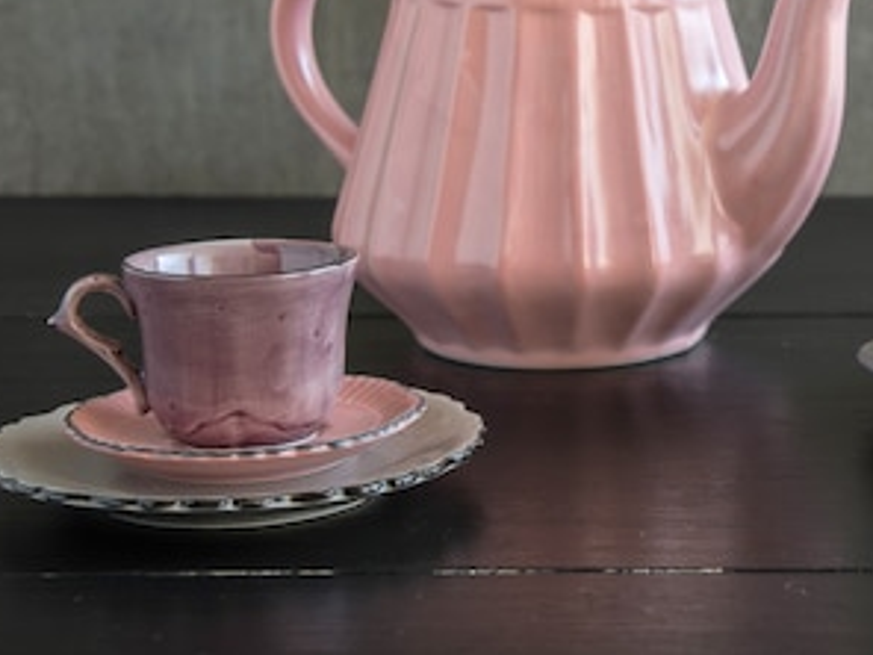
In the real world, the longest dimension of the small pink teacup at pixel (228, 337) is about 3.0 inches.
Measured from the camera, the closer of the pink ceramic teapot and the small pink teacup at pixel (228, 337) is the small pink teacup.
